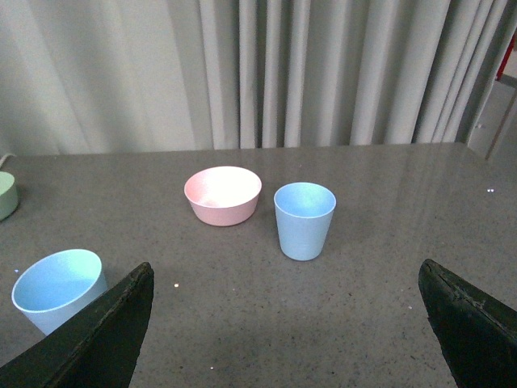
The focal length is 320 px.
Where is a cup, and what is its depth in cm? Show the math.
Position in the image: (304, 204)
Endpoints: (302, 182), (312, 258)
Size in pixels = sqrt((312 - 302)^2 + (258 - 182)^2) = 77 px
Actual size: about 10.2 cm
Depth = focal length * actual size / size in pixels = 320 * 10.2 / 77 = 42.4 cm
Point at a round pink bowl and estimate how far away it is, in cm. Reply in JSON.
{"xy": [221, 193], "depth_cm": 56.1}
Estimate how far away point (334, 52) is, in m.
0.62
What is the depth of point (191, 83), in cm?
65.5
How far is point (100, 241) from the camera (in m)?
0.47
